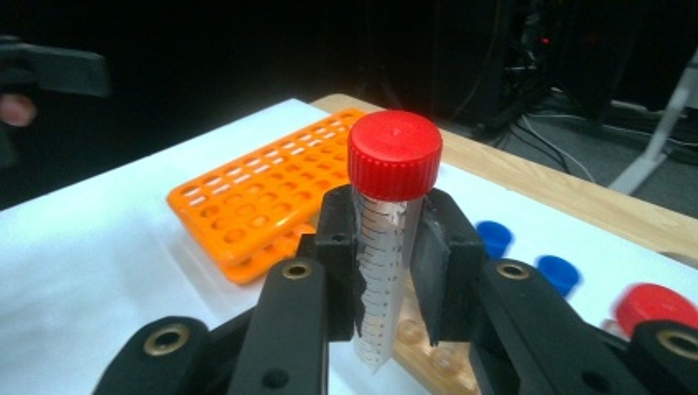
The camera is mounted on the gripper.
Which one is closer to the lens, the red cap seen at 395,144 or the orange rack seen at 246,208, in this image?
Looks like the red cap.
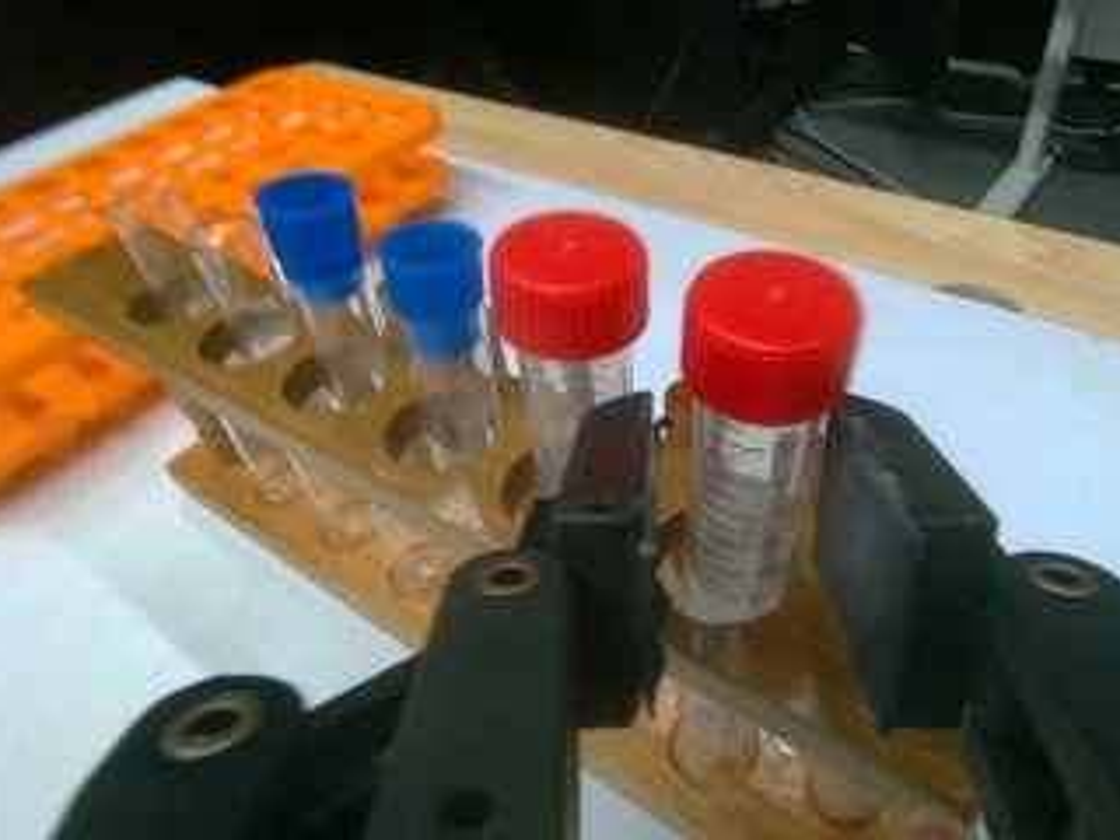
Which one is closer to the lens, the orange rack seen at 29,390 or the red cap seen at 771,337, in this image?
Looks like the red cap.
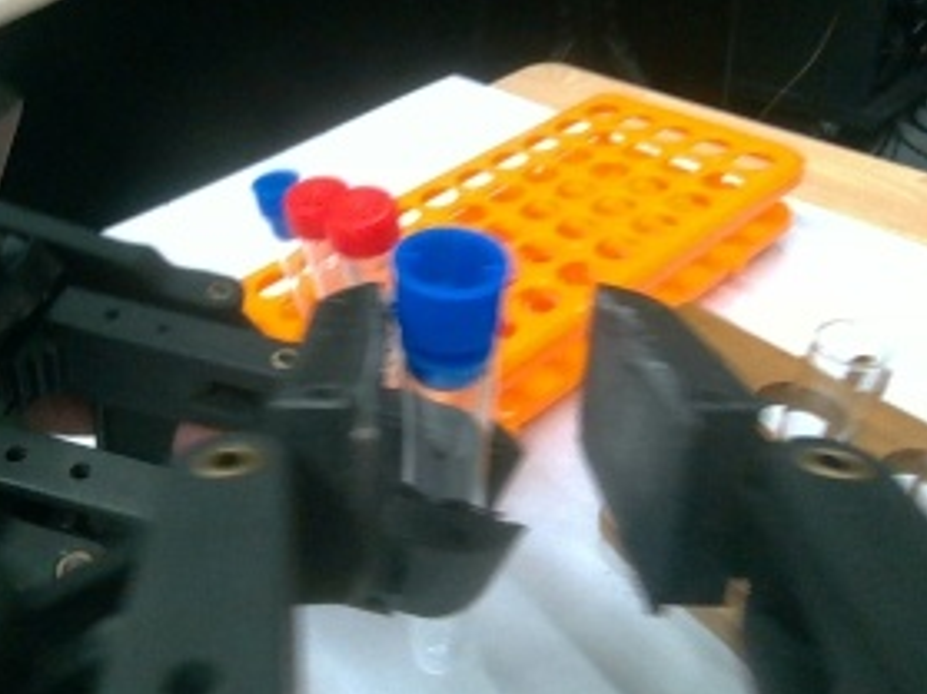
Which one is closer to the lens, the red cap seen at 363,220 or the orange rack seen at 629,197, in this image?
Looks like the red cap.
